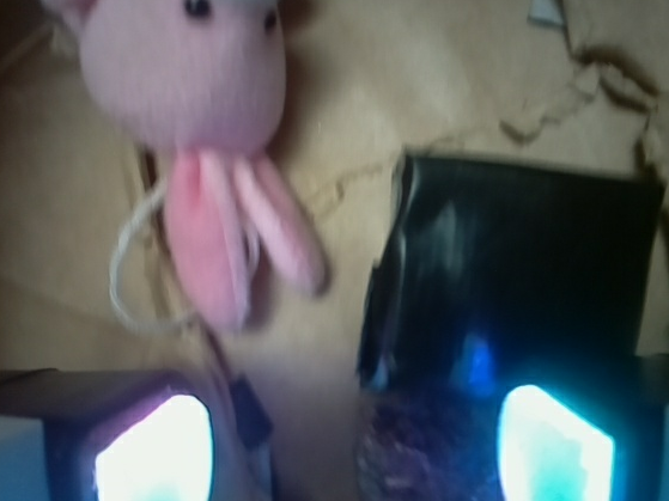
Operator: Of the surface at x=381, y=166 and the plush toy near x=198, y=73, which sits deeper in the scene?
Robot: The surface at x=381, y=166, it's more distant.
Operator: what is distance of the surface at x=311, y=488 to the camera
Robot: Around 0.082 m.
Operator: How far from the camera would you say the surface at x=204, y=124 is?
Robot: Depth: 0.067 m.
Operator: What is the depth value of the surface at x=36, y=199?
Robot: Around 0.090 m.
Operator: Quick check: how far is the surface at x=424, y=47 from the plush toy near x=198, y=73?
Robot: Just about 0.055 m.
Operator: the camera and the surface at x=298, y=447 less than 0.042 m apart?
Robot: no
